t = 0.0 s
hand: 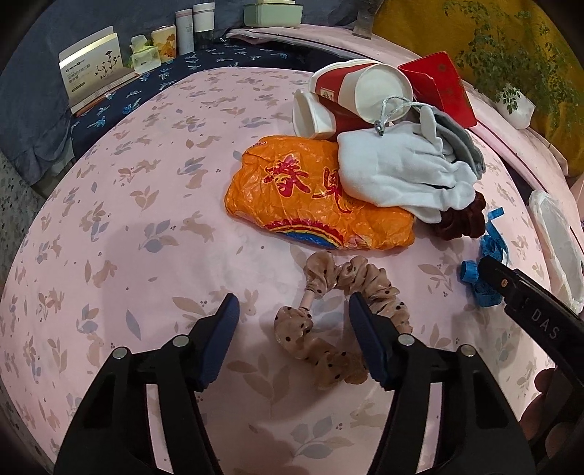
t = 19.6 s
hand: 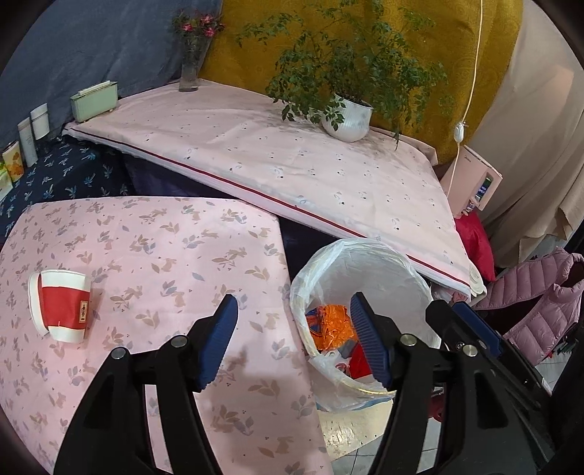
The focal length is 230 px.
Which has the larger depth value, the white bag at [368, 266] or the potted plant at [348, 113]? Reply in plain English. Between the white bag at [368, 266] and the potted plant at [348, 113], the object deeper in the scene is the potted plant.
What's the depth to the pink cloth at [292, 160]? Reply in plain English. The estimated depth of the pink cloth at [292, 160] from the camera is 489 millimeters.
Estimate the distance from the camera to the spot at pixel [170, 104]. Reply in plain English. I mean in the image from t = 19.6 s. The camera's distance to the spot at pixel [170, 104] comes out to 633 millimeters.
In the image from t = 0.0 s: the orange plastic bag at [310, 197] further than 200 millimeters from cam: No.
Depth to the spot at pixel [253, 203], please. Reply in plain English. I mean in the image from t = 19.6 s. The estimated depth of the spot at pixel [253, 203] from the camera is 403 millimeters.
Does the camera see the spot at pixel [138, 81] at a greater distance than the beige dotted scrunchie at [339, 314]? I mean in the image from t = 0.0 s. Yes.
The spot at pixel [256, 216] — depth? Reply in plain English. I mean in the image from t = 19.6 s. The depth of the spot at pixel [256, 216] is 395 millimeters.
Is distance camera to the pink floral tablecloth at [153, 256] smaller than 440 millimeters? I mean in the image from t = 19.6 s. Yes.
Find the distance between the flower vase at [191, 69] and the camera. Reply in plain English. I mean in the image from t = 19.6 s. In camera coordinates, the flower vase at [191, 69] has a depth of 741 millimeters.
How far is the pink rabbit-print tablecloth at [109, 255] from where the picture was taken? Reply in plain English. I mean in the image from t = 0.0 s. The pink rabbit-print tablecloth at [109, 255] has a depth from the camera of 127 millimeters.
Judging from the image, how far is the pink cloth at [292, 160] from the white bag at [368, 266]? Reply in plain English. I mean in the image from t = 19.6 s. A string stretched from the pink cloth at [292, 160] to the white bag at [368, 266] would measure 284 millimeters.
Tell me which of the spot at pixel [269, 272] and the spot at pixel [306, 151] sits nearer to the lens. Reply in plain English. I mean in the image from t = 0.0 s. For the spot at pixel [269, 272] versus the spot at pixel [306, 151], closer to the camera is the spot at pixel [269, 272].
